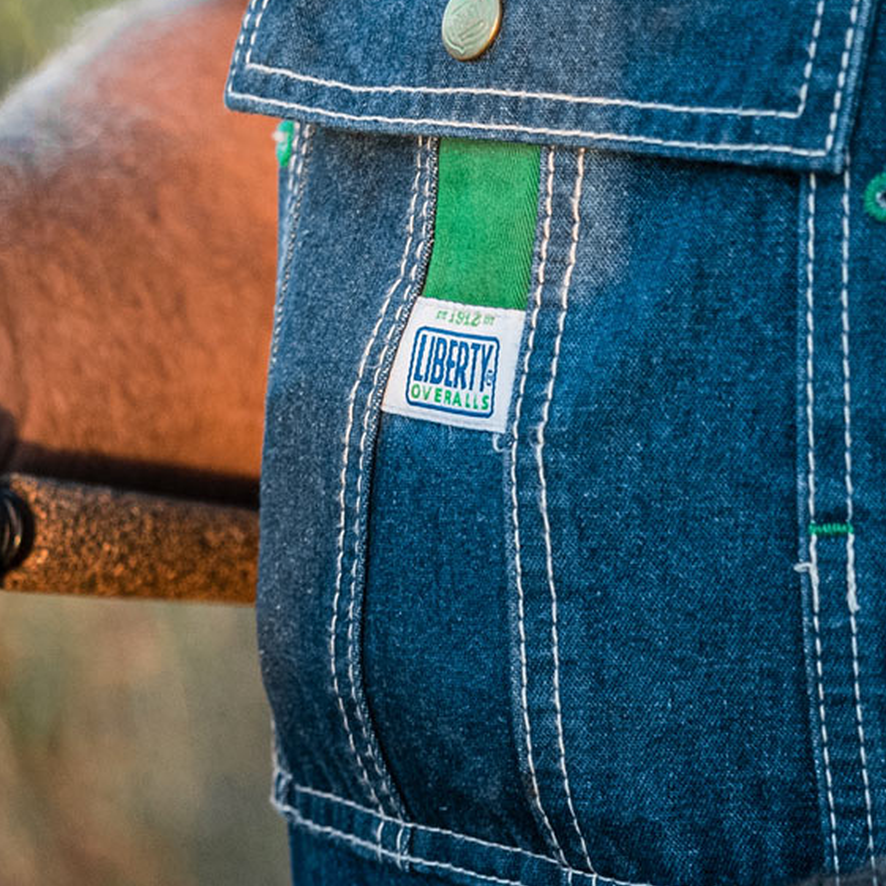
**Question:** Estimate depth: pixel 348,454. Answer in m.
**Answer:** 0.853 m.

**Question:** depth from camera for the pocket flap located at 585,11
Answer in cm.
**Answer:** 81.1 cm.

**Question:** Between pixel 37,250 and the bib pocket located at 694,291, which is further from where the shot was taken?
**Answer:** Pixel 37,250.

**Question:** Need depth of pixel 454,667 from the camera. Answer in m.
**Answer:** 0.823 m.

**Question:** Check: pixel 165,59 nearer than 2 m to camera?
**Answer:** Yes.

